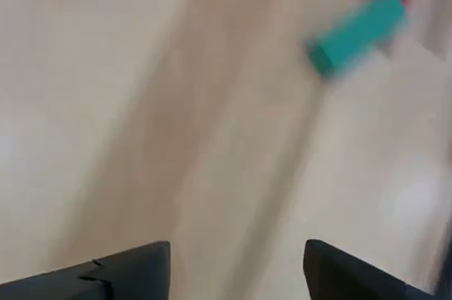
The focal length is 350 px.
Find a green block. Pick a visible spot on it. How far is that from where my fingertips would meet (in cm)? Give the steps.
Where the fingertips would meet: pixel (238, 257), depth ≈ 11.0 cm
Green block: pixel (355, 36), depth ≈ 22.2 cm
Ahead = object depth − fingertip depth = 22.2 − 11.0 = 11.2 cm
Right of the fingertips ≈ 8.5 cm
Down from the fingertips ≈ -12.1 cm
Straight-line distance = √(ahead² + right² + down²) = √(11.2² + 8.5² + (-12.1)²) = 18.5 cm
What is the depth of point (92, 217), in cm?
17.6
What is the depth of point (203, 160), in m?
0.196
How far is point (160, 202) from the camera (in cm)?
18.8
